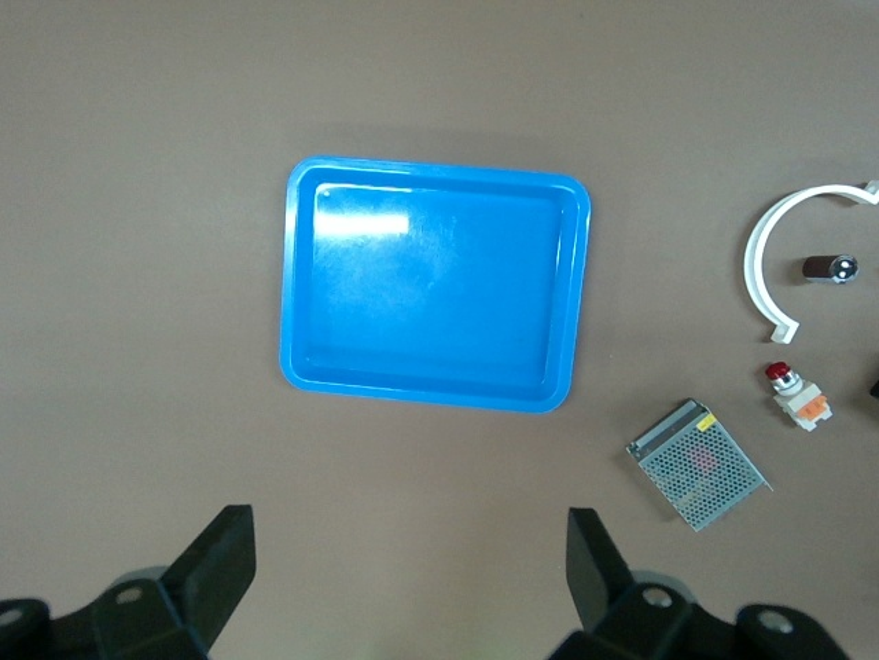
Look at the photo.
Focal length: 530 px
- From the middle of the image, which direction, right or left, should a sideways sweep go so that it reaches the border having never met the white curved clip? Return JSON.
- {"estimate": "left"}
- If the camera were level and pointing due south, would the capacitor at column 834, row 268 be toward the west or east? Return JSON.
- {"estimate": "west"}
